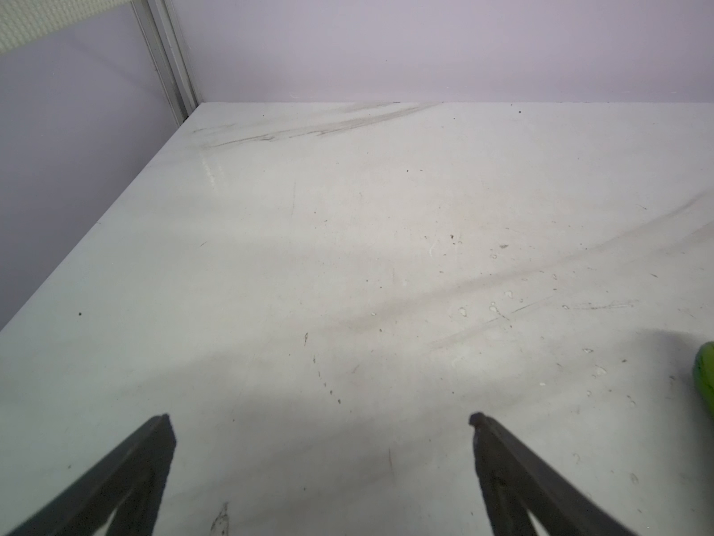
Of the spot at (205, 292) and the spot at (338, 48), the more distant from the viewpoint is the spot at (338, 48).
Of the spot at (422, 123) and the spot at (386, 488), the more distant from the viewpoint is the spot at (422, 123).
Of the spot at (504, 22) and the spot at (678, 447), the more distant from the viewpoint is the spot at (504, 22).
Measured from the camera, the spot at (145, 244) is 22cm away.
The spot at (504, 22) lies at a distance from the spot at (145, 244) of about 42cm.
